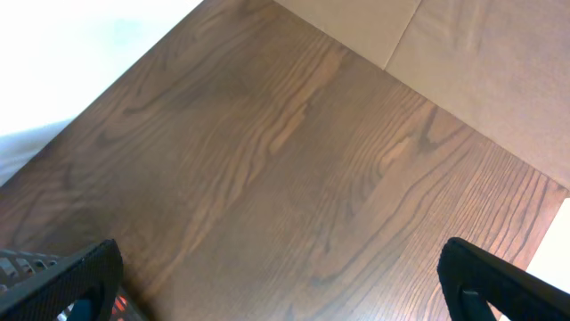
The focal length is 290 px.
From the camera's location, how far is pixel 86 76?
53.2 centimetres

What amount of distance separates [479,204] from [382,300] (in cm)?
24.1

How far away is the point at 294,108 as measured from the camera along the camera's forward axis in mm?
564

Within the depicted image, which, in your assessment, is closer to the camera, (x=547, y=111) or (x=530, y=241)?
(x=547, y=111)

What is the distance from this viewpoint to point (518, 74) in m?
0.41

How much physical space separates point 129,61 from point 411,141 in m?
0.58

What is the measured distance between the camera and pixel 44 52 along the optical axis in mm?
448

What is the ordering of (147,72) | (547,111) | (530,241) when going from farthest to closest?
(147,72) > (530,241) > (547,111)

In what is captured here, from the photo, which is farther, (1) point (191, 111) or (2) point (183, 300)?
(1) point (191, 111)

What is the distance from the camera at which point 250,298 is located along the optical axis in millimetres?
470

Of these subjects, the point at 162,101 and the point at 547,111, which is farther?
the point at 162,101

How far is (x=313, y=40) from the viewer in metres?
0.61

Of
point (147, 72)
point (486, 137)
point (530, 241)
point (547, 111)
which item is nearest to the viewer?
point (547, 111)

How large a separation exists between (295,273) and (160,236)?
240 mm

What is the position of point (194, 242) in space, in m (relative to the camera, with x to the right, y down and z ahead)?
(-0.151, 0.144, 0.496)

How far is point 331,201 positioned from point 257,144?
0.17m

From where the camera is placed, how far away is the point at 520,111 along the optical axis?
17.89 inches

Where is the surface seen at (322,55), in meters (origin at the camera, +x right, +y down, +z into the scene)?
(0.084, -0.214, 0.597)

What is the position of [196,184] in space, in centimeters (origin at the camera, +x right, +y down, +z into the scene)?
(-15.6, 4.5, 52.5)

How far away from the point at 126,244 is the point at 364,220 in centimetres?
41.4

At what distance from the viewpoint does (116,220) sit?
20.04 inches

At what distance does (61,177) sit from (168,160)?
0.666 ft

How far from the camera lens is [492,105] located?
480 millimetres
